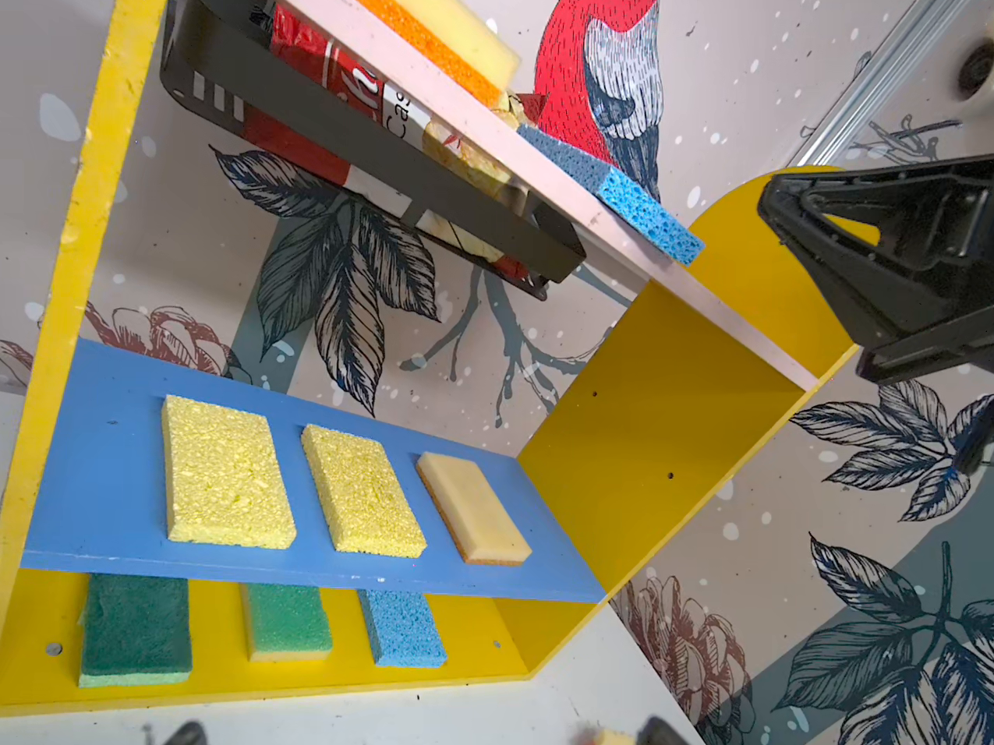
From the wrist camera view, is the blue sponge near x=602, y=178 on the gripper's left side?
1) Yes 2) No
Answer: 2) No
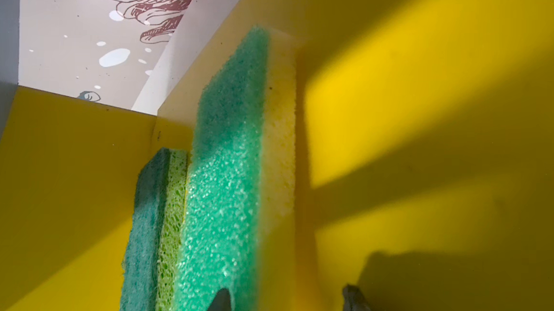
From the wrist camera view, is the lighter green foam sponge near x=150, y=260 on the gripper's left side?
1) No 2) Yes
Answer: 2) Yes
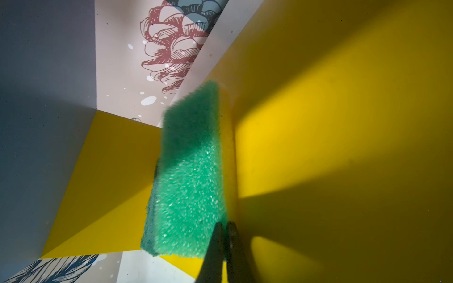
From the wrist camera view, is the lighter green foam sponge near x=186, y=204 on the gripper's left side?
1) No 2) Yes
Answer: 2) Yes
